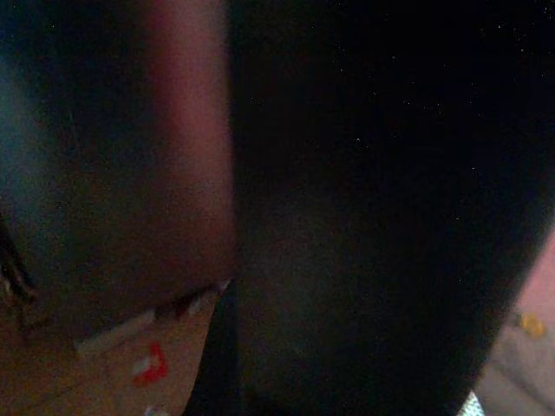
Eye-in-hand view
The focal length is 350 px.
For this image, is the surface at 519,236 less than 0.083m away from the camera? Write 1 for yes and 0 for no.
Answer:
1
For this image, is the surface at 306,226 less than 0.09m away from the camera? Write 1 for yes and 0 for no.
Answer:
1
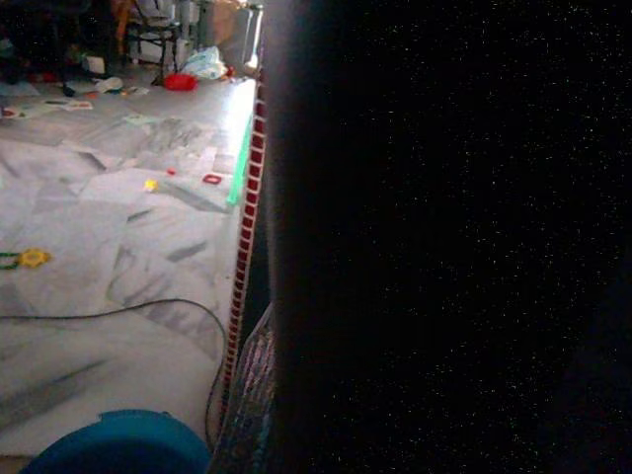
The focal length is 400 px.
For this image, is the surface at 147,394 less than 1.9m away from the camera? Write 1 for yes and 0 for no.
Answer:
1
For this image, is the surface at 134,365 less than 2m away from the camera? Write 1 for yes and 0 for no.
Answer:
1
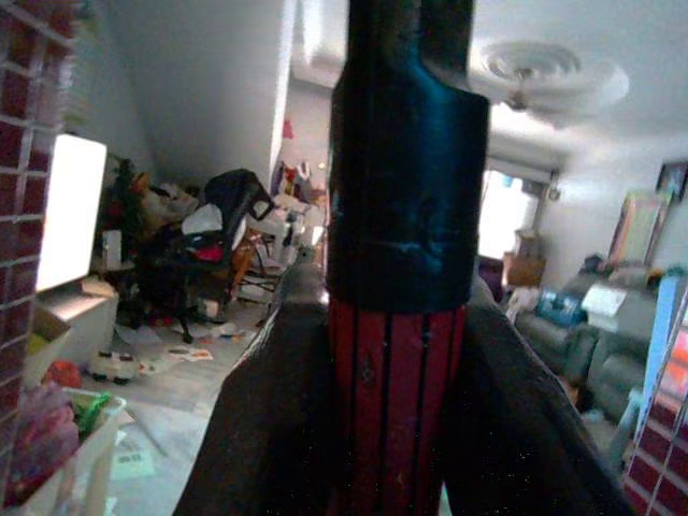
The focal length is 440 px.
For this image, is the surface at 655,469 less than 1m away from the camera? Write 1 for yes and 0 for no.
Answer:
1
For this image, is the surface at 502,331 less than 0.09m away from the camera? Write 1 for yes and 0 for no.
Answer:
1
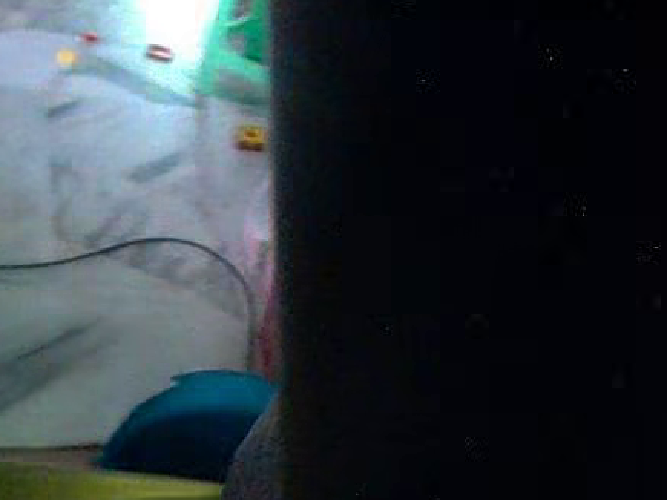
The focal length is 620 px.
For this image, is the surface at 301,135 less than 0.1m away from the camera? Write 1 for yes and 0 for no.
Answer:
1
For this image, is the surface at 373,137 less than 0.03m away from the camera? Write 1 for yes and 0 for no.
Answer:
0
